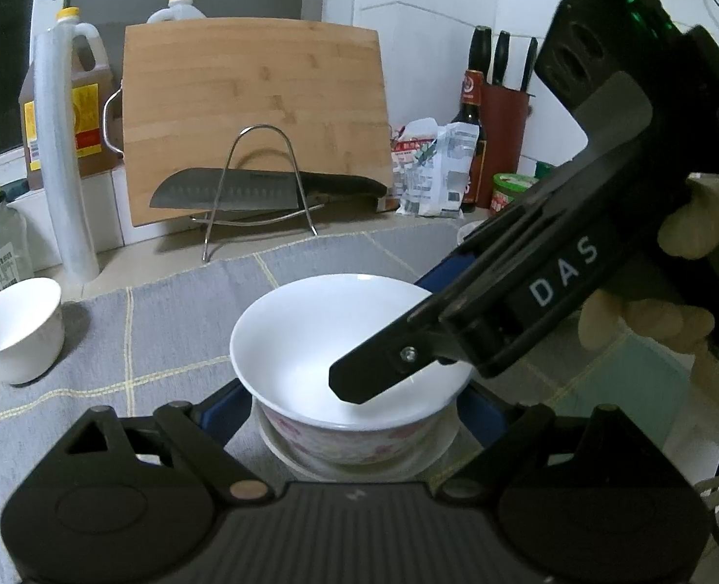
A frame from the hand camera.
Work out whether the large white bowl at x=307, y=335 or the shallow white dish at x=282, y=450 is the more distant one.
The large white bowl is the farther one.
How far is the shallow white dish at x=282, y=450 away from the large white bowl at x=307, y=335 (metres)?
Somewhere around 0.069 metres.
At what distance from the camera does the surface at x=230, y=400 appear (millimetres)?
That's 118 millimetres.
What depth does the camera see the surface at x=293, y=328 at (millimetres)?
Its depth is about 185 millimetres.
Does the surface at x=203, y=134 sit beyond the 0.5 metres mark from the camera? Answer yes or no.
No.
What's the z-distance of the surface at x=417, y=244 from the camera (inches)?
It's 18.4 inches away.
